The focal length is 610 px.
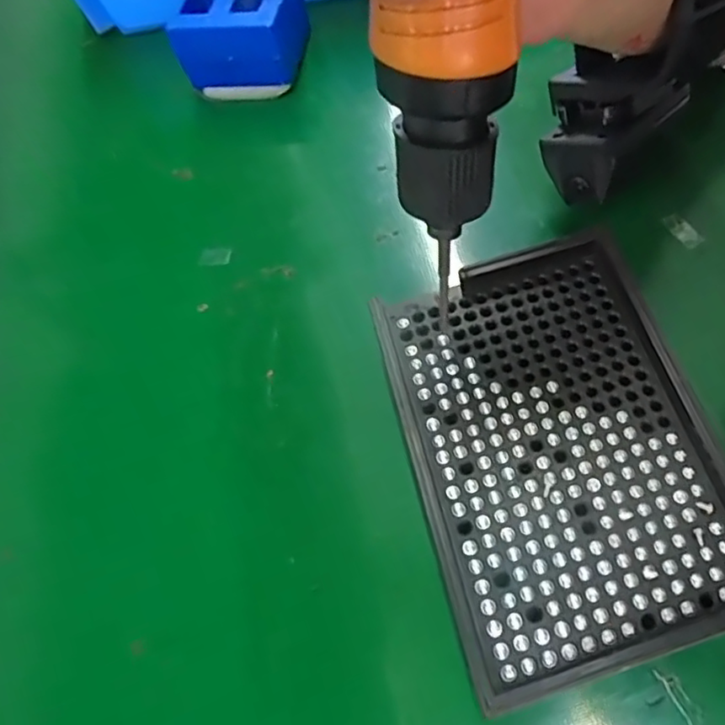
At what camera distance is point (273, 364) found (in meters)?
0.247

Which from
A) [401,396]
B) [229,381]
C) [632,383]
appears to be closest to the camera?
[632,383]

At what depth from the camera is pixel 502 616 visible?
169mm

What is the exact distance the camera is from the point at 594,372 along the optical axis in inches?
7.71

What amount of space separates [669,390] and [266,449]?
0.467 feet

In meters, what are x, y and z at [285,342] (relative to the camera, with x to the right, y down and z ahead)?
(-0.027, -0.008, 0.250)

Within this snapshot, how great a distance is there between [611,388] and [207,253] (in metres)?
0.178

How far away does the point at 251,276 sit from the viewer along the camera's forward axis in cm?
26.7

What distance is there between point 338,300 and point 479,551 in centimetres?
11.8

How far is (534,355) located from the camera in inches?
8.03

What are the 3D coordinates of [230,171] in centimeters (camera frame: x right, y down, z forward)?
(-5.6, -8.6, 29.7)

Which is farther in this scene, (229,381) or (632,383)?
(229,381)

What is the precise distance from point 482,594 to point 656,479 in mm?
64

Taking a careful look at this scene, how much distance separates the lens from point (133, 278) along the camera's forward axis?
0.915 feet

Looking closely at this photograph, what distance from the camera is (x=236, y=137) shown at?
30.9cm

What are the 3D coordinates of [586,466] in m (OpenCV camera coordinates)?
(0.071, 0.033, 0.182)

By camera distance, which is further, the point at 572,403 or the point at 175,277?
the point at 175,277

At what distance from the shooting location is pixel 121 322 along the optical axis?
26.8 centimetres

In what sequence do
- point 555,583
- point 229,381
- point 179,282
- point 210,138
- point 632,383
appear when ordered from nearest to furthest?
point 555,583, point 632,383, point 229,381, point 179,282, point 210,138

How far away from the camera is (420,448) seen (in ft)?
0.657

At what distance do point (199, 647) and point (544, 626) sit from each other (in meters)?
0.110

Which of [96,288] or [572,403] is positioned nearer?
[572,403]

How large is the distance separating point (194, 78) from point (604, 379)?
0.807 ft
